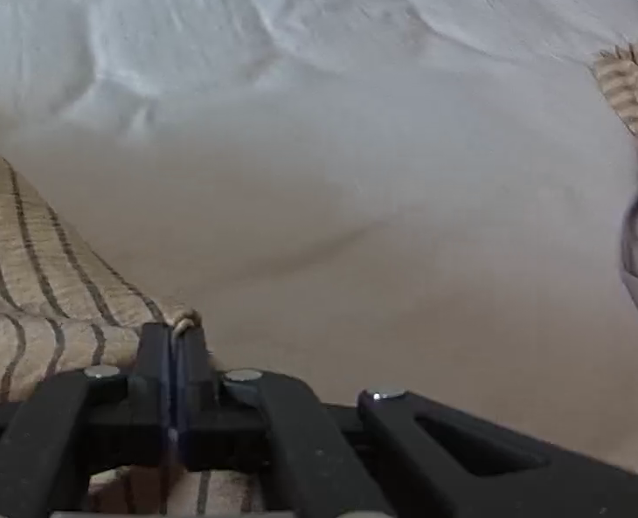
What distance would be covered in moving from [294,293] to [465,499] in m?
0.217

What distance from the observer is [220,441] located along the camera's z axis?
0.306ft

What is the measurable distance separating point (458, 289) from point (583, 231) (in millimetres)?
84

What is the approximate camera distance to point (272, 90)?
13.87 inches

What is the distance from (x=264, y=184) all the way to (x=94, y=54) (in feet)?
0.457

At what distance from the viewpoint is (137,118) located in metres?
0.329

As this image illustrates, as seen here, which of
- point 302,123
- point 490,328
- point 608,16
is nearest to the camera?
point 490,328

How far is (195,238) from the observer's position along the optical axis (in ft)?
0.958

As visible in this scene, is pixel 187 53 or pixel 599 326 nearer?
pixel 599 326

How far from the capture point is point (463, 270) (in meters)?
0.298

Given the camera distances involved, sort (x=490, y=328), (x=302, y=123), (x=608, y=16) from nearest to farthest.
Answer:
(x=490, y=328)
(x=302, y=123)
(x=608, y=16)

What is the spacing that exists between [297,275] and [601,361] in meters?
0.147

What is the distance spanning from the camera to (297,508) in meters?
0.066

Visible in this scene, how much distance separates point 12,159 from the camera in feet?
0.990

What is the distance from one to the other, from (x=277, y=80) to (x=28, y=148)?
5.61 inches

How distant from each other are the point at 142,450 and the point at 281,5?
0.358 metres

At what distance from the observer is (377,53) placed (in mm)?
379

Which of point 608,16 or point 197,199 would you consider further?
point 608,16

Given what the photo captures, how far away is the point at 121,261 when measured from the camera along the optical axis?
281 mm

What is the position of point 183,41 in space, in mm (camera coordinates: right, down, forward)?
(-79, -130, 367)

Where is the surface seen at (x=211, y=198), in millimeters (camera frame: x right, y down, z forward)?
(-51, -29, 305)

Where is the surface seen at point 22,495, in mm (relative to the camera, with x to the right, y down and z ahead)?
(-30, 26, 60)
